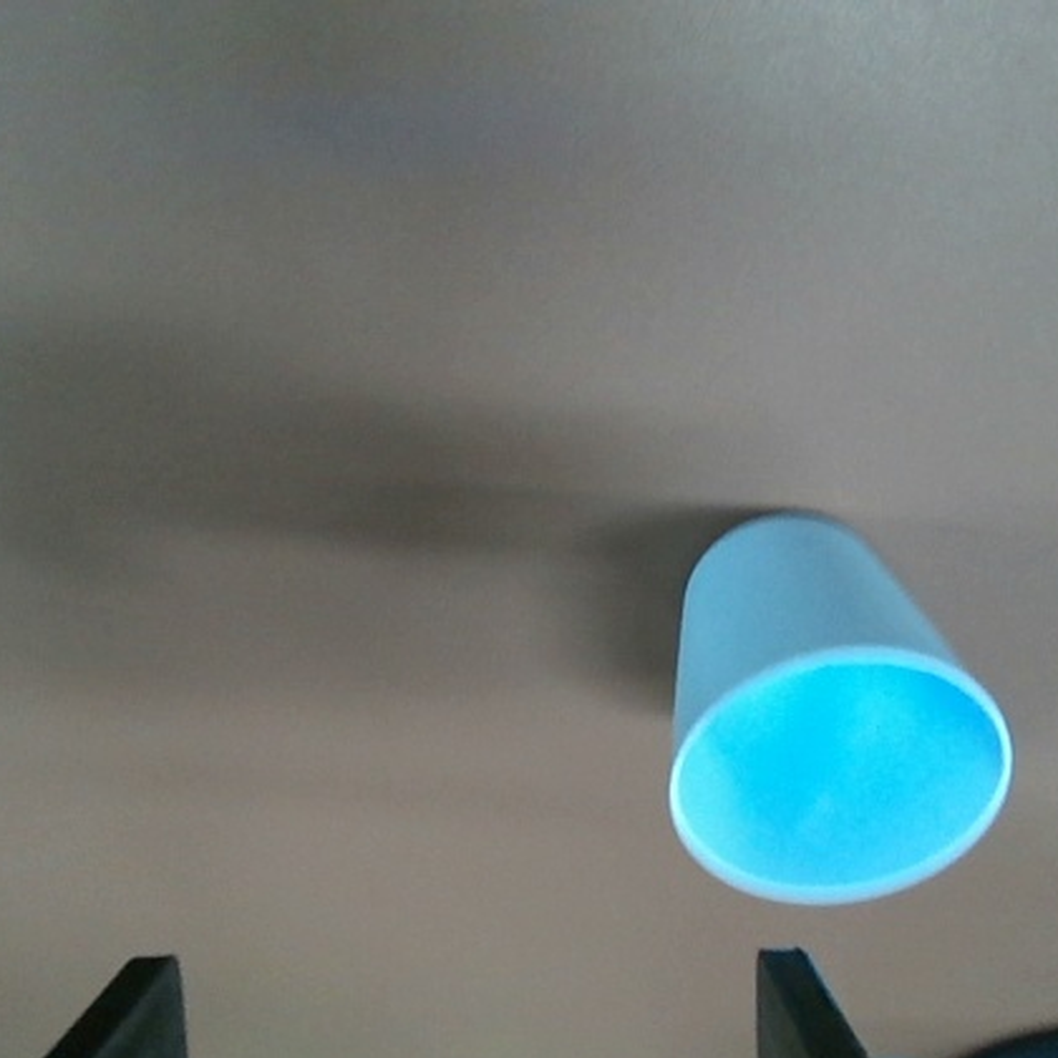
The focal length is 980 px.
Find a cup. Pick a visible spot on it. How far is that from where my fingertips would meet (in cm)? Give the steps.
Where the fingertips would meet: at (473, 963), depth ≈ 16.4 cm
Cup: at (842, 767), depth ≈ 26.7 cm
Ahead = object depth - fingertip depth = 26.7 - 16.4 = 10.3 cm
Right of the fingertips ≈ 9.4 cm
Down from the fingertips ≈ -1.6 cm
Total distance = sqrt(ahead^2 + right^2 + down^2) = sqrt(10.3^2 + 9.4^2 + (-1.6)^2) = 14.0 cm
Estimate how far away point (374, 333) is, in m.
0.256
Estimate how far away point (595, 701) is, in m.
0.318
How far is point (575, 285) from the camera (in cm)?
24.6
